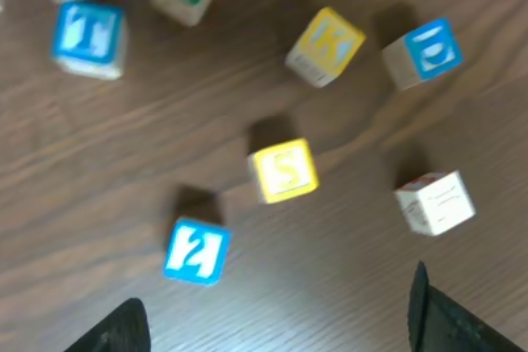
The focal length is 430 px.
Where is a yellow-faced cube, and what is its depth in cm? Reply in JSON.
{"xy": [283, 163], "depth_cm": 23.9}
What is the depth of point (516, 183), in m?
0.301
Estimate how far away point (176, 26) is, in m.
0.258
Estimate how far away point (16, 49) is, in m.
0.242
